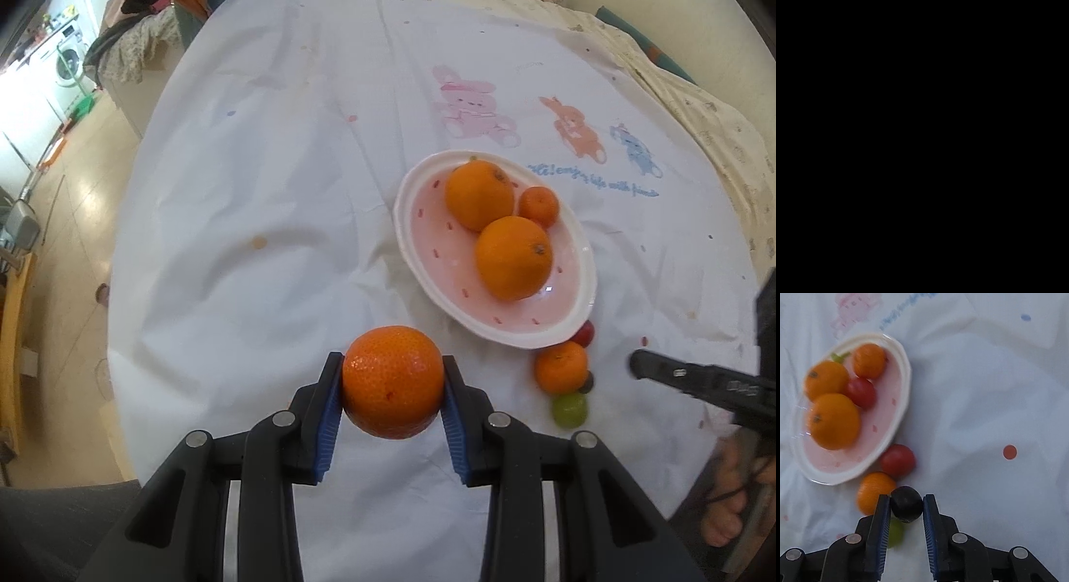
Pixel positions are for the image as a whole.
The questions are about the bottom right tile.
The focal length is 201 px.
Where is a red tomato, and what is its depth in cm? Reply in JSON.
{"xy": [898, 460], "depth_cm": 17.6}
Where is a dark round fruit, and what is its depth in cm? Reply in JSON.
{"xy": [906, 504], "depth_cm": 11.9}
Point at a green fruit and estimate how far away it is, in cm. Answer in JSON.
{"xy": [897, 534], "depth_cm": 16.9}
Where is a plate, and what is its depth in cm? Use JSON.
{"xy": [897, 364], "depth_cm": 20.2}
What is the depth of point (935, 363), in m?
0.181
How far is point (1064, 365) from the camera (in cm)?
11.7
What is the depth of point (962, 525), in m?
0.146
